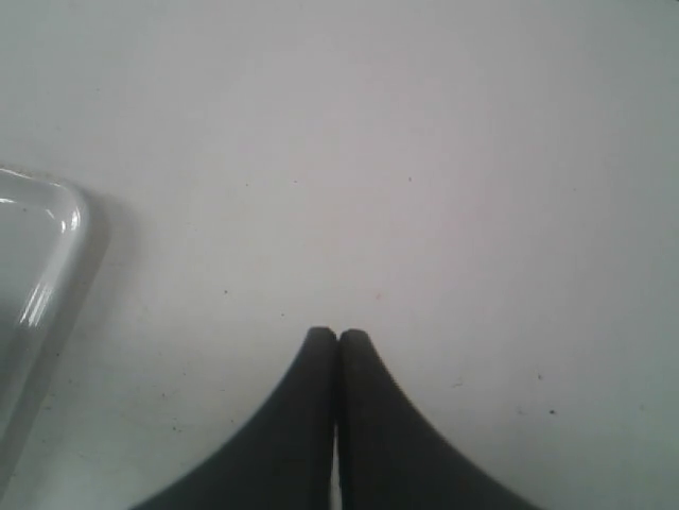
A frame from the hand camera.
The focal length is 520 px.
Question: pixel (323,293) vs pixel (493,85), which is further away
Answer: pixel (493,85)

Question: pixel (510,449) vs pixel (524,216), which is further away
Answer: pixel (524,216)

